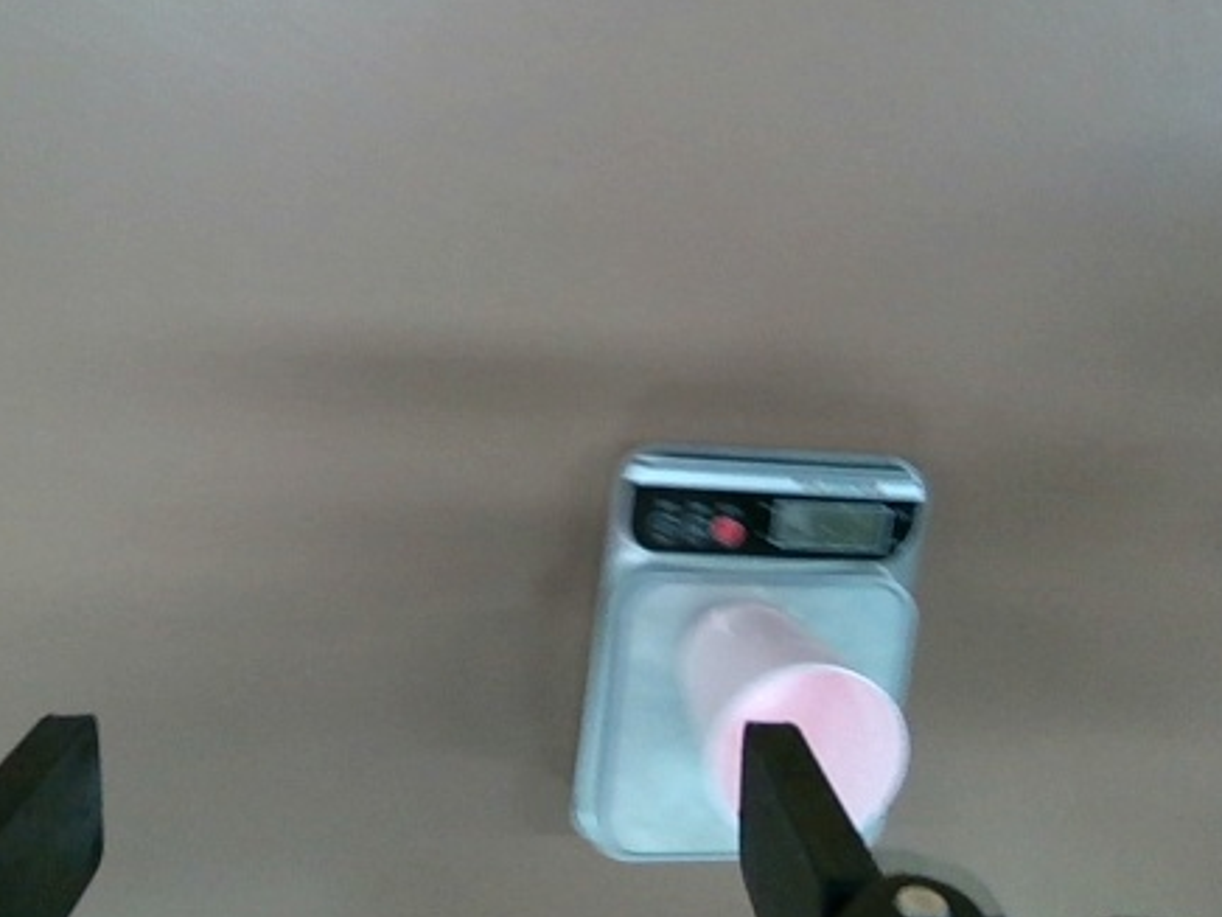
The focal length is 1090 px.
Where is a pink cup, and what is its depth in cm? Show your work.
Location: (755, 671)
Edges: (687, 701), (907, 730)
Apparent size = sqrt((907 - 687)^2 + (730 - 701)^2) = 222 px
Actual size ≈ 8.8 cm
Distance = focal length * actual size / apparent size = 1090 * 8.8 / 222 = 43.2 cm
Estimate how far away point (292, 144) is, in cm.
45.6
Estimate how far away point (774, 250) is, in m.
0.49
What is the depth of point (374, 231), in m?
0.47
